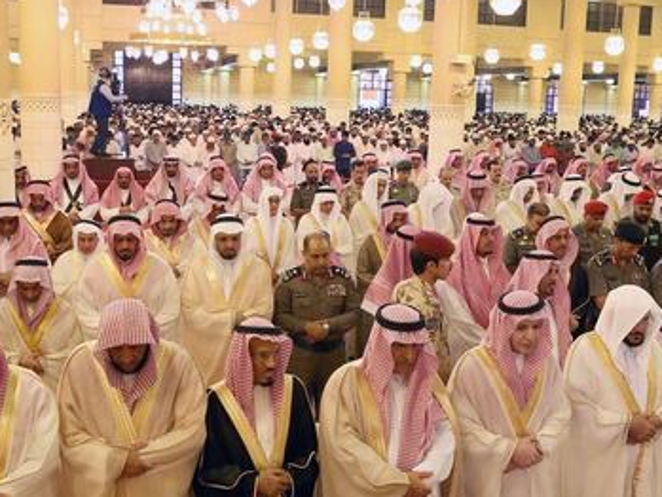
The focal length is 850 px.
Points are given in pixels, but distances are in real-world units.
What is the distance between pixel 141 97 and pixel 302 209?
107 ft

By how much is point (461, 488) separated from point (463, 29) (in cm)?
1024

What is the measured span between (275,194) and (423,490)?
210 inches

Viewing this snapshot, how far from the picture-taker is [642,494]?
3.62m

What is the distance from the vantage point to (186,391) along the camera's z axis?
3.10m

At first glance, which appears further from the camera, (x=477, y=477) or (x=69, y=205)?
(x=69, y=205)

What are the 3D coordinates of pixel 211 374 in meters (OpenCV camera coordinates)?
(-0.77, 0.81, 5.47)

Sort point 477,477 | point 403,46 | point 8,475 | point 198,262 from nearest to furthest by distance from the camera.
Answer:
point 8,475 < point 477,477 < point 198,262 < point 403,46

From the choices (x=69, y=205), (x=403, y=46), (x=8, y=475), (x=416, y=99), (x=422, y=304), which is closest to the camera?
(x=8, y=475)

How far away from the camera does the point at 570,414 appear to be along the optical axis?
3.50m

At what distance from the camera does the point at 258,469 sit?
306cm

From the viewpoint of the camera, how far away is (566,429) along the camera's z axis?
3.40m

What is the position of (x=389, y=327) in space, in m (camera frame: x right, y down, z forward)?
(0.21, 0.28, 3.08)

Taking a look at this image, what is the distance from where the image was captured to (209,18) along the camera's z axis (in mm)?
26351

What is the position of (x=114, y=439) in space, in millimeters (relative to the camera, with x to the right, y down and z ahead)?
(-768, 675, 2996)

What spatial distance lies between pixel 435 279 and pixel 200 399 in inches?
73.8

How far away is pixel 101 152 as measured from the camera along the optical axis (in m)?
14.6

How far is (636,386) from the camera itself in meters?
3.61

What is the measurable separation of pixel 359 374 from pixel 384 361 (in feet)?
0.43

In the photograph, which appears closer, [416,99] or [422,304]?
[422,304]

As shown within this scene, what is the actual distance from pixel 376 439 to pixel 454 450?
0.96 feet

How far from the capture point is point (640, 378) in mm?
3623

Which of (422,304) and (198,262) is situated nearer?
(422,304)
